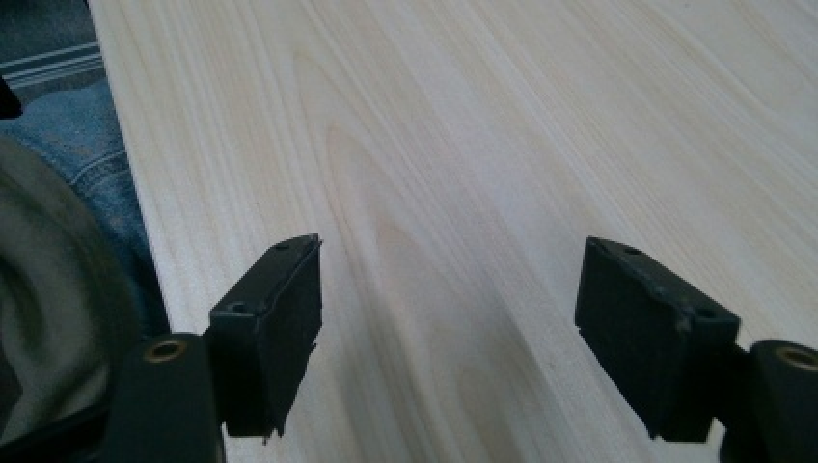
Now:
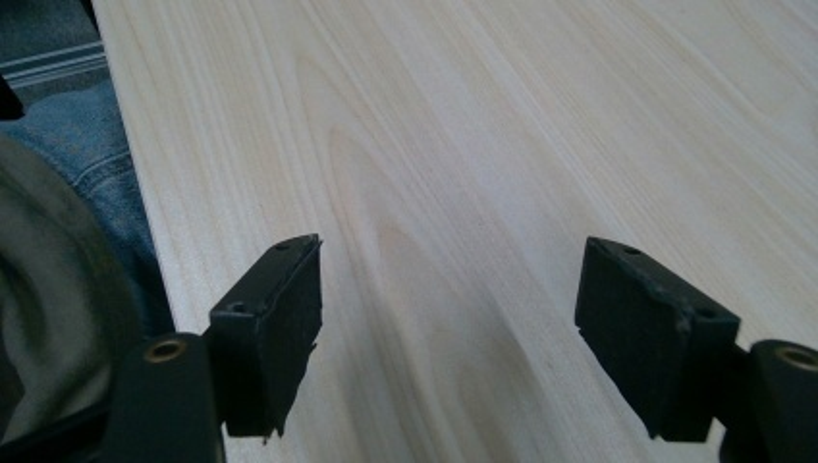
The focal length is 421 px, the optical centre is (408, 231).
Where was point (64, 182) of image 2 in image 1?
[62, 180]
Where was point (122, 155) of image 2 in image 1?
[120, 153]
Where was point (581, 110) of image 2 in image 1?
[583, 106]
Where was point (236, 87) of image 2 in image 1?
[233, 84]
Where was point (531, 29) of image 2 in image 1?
[532, 24]
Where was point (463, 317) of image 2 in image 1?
[464, 316]
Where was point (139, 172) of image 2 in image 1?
[135, 171]
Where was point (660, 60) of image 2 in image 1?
[664, 55]
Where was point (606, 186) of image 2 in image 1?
[609, 182]
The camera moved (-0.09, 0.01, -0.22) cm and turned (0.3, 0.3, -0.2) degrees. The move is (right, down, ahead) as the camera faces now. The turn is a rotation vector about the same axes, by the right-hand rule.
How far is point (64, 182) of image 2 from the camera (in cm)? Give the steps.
In image 1: (62, 180)
Lens distortion: small
With the camera's turn undone = (62, 180) rotated by (-0.3, -0.3, 0.2) degrees = (59, 181)
Shift in x = 59 - 64 = -5 px, too small to triangulate
Depth by eye ≈ 23.2 cm
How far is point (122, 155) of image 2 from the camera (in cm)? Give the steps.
In image 1: (120, 153)
Lens distortion: small
With the camera's turn undone = (120, 153) rotated by (-0.3, -0.3, 0.2) degrees = (117, 154)
Shift in x = 117 - 122 = -5 px, too small to triangulate
Depth by eye ≈ 24.5 cm
